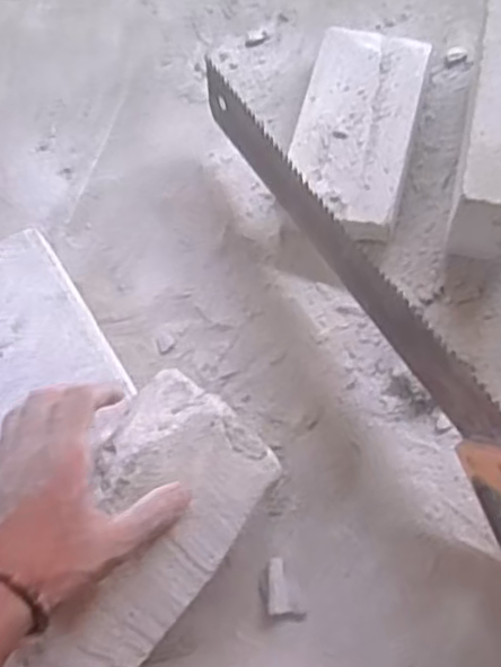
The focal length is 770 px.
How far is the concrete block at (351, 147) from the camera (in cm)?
67.5
